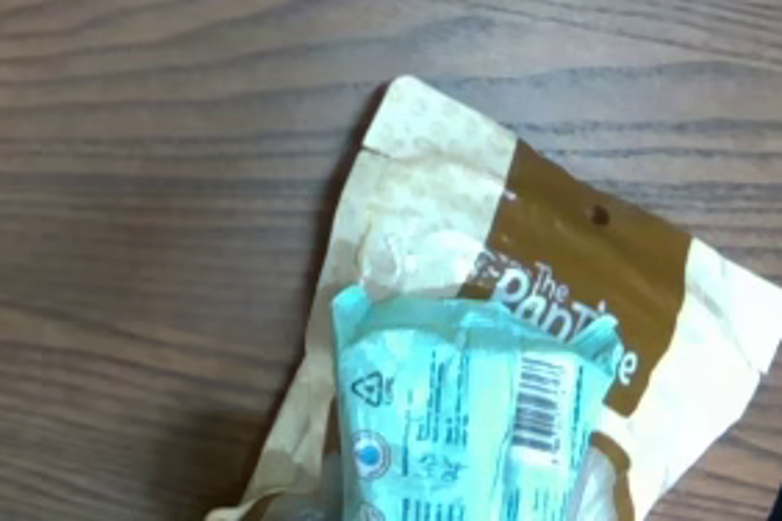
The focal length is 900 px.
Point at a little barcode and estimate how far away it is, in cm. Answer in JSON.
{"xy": [544, 375], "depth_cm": 24.4}
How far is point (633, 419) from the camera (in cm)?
27.2
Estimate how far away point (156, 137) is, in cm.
29.7
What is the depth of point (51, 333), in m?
0.297
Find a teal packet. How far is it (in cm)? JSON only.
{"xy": [470, 394], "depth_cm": 24.3}
